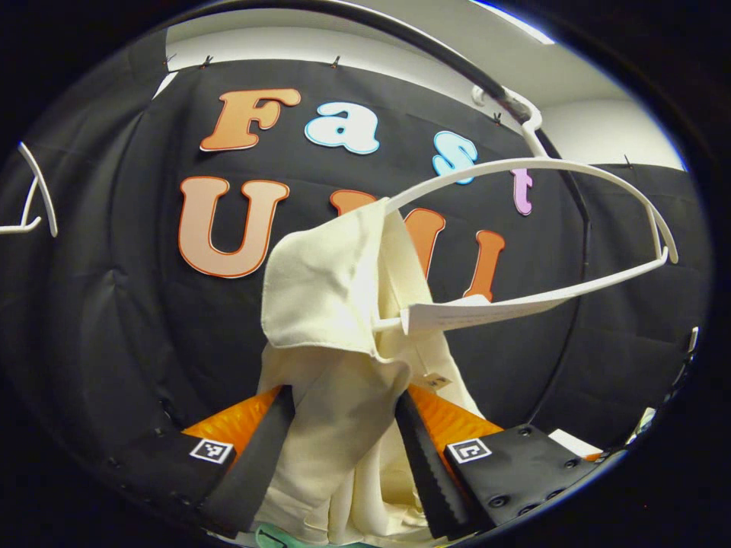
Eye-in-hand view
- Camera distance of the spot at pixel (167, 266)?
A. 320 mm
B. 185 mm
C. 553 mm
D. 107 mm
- C
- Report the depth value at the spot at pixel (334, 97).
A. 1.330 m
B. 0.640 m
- B
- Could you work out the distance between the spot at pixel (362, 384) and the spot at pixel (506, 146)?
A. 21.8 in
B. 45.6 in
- B
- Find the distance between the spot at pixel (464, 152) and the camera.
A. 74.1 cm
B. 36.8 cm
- A
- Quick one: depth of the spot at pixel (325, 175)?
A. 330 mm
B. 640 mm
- B
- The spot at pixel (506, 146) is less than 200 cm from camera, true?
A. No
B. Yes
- B
